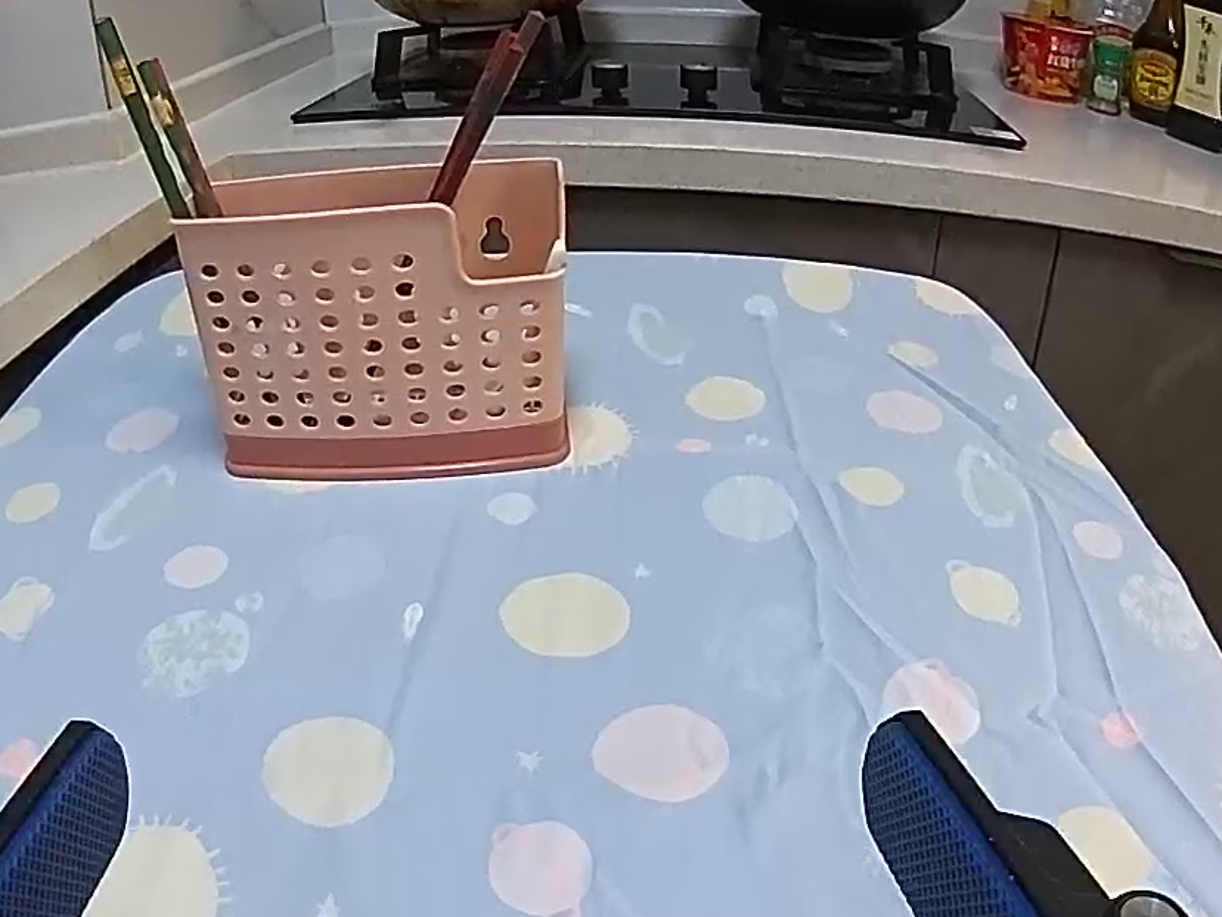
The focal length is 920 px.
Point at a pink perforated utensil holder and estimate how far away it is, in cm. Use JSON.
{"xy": [372, 327], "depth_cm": 42.3}
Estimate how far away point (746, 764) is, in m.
0.310
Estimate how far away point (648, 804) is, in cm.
30.1
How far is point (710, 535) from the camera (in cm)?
41.7
